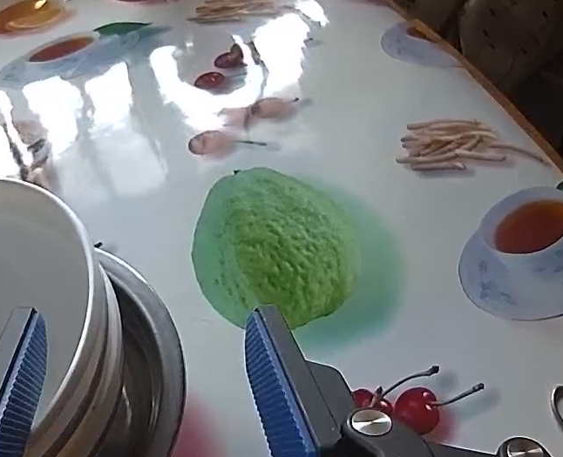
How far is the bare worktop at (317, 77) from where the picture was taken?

12.4 in

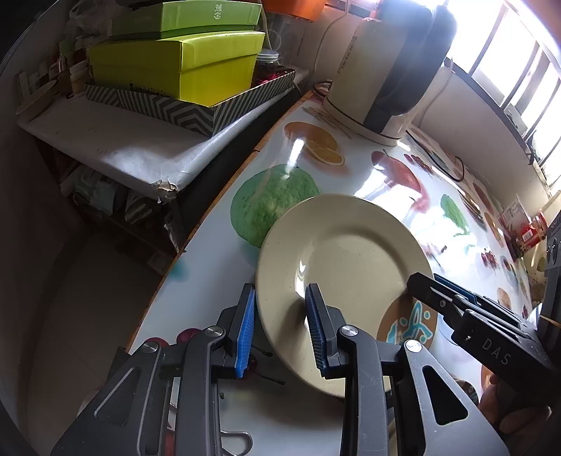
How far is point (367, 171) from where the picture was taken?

8.8 in

